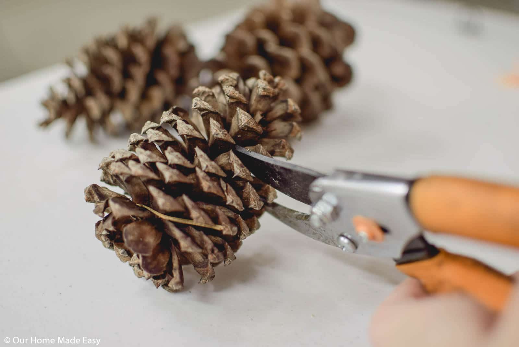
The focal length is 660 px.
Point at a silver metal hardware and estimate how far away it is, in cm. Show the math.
Position in the image: (367, 205)
Opposite edges: (310, 185), (419, 233)
Span in the image = √((419 − 310)² + (233 − 185)²) = 119 px
Real span ≈ 4.1 cm
Depth = focal length × real span / span in the image = 660 × 4.1 / 119 = 22.7 cm
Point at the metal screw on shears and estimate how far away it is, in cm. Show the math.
Position in the image: (324, 210)
Opposite edges: (314, 226), (334, 195)
Span in the image = √((334 − 314)² + (226 − 195)²) = 37 px
Real span ≈ 1.4 cm
Depth = focal length × real span / span in the image = 660 × 1.4 / 37 = 25.0 cm
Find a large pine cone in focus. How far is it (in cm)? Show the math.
Position in the image: (194, 179)
Opposite edges: (122, 260), (281, 79)
Span in the image = √((281 − 122)² + (260 − 79)²) = 241 px
Real span ≈ 9.5 cm
Depth = focal length × real span / span in the image = 660 × 9.5 / 241 = 26.0 cm
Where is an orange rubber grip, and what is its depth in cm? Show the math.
Position in the image: (462, 278)
Opposite edges: (396, 265), (511, 291)
Span in the image = √((511 − 396)² + (291 − 265)²) = 118 px
Real span ≈ 4.0 cm
Depth = focal length × real span / span in the image = 660 × 4.0 / 118 = 22.4 cm
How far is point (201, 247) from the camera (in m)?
0.253
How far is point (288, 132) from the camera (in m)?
0.288
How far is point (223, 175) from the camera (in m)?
0.258
